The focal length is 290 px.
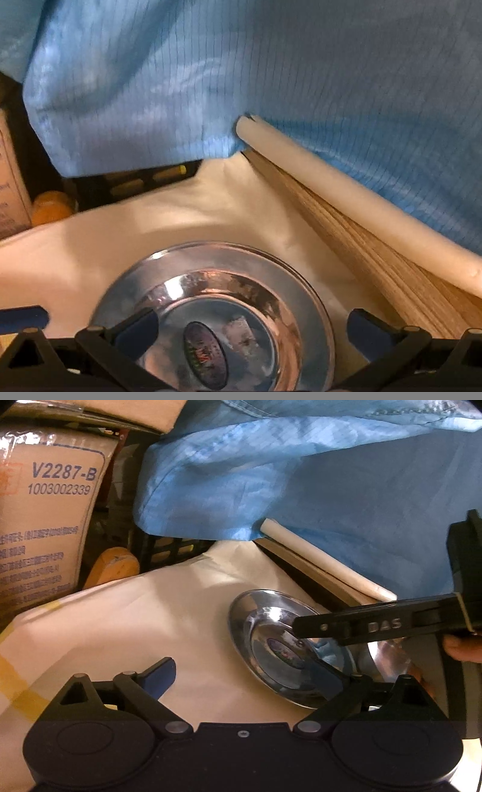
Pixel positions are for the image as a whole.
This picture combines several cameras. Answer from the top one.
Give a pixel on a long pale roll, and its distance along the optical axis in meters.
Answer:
[389,213], 0.146 meters

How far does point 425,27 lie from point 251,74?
122mm

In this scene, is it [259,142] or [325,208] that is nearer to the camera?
[325,208]

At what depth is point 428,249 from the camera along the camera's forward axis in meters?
0.129

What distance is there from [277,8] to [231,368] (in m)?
0.229

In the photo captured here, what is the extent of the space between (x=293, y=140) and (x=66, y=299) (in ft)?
0.683

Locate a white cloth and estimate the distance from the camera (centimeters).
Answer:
(152, 217), 24.7 centimeters

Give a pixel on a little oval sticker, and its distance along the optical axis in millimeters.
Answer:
(204, 355), 172 millimeters

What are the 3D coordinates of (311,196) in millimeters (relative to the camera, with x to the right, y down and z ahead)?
(45, 0, 187)

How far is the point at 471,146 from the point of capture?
4.83 inches

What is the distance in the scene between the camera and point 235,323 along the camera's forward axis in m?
0.185

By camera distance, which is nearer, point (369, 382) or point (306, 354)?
point (369, 382)

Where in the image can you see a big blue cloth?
(290, 62)

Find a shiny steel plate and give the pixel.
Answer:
[217, 321]

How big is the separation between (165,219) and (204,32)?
0.503 feet

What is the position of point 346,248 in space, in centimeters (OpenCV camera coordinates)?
(6.0, 2.9, 15.9)

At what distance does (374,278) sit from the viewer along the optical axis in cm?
14.2

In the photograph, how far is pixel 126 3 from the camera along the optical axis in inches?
4.69

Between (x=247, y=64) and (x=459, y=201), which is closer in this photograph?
(x=459, y=201)

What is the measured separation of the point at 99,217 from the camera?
23.6cm

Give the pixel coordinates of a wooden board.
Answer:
(389, 265)

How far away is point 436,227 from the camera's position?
0.152m

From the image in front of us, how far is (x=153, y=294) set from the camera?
189 mm
